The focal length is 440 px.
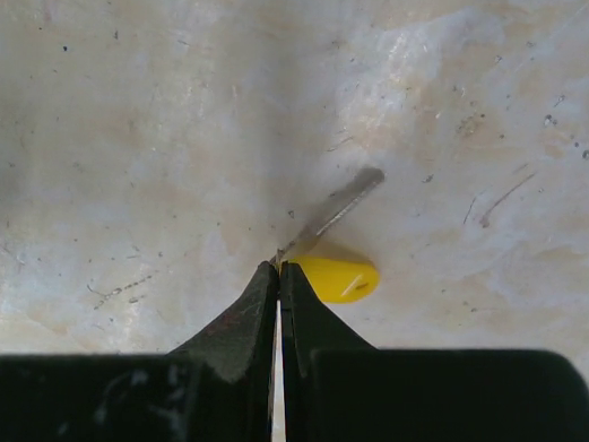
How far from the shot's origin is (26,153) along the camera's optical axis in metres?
0.15

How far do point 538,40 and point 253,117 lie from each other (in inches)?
3.56

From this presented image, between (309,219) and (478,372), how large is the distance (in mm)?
132

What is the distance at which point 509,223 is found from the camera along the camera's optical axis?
16.7 cm

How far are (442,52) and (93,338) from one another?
0.18 meters

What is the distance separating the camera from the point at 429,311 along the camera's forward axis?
0.19m

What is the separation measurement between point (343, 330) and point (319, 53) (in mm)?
85

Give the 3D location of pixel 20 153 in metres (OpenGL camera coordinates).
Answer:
(-0.094, 0.023, -0.149)

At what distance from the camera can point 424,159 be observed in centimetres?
15.2

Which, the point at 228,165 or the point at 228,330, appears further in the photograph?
the point at 228,165

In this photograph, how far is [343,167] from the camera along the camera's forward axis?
0.15 metres

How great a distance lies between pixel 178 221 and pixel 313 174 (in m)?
0.05

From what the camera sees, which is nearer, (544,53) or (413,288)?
(544,53)

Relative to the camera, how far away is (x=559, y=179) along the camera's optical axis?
15.7 centimetres

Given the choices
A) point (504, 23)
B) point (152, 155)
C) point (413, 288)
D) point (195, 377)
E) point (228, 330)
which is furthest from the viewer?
point (413, 288)

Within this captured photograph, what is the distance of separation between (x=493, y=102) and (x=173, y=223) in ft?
0.39

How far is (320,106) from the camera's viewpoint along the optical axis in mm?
142

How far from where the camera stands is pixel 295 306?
3.95 inches

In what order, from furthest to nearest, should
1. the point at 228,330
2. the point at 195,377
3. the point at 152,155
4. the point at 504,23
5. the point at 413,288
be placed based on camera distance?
the point at 413,288 > the point at 152,155 > the point at 504,23 > the point at 228,330 > the point at 195,377

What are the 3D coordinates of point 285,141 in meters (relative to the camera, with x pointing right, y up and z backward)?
(-0.003, 0.027, -0.148)

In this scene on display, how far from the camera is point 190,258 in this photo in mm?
174

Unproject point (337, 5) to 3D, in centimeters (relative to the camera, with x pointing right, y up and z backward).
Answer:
(1.2, 6.2, -12.6)

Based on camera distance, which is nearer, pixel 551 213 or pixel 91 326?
pixel 551 213
